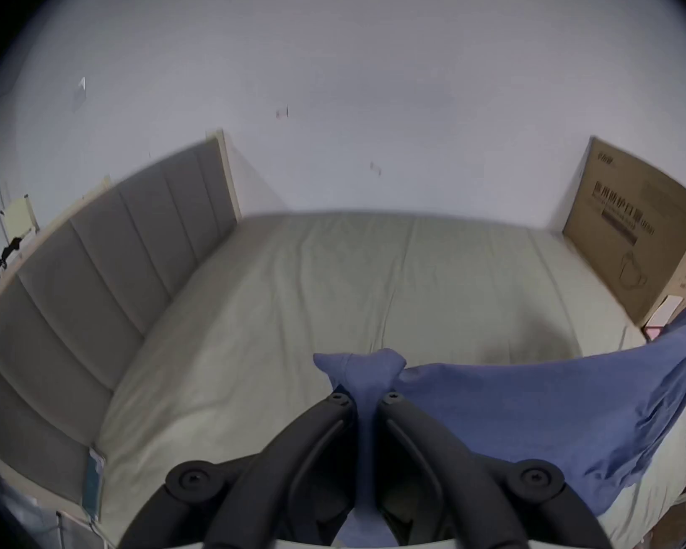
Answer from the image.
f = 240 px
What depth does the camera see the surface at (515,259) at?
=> around 24.6 inches
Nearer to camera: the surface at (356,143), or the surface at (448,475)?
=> the surface at (448,475)
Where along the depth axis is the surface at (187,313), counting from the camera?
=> around 20.8 inches
